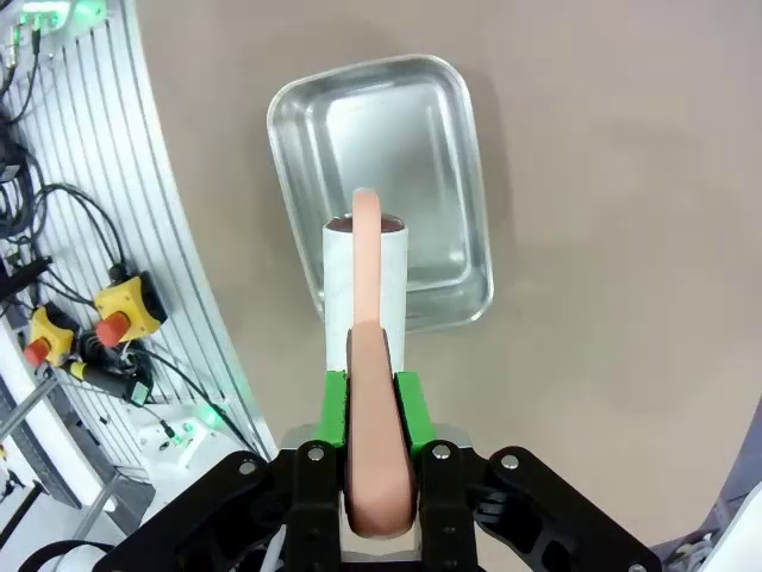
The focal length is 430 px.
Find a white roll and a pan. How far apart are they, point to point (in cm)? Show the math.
White roll: at (341, 292), depth: about 19.4 cm
Pan: at (435, 119), depth: about 29.7 cm
Offset across the image: about 13.8 cm
Depth offset = 29.7 - 19.4 = 10.3 cm
Straight-line distance = sqrt(offset across the image^2 + depth offset^2) = sqrt(13.8^2 + 10.3^2) = 17.2 cm
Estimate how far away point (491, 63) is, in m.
0.274
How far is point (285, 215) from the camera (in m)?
0.340
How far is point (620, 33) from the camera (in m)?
0.249
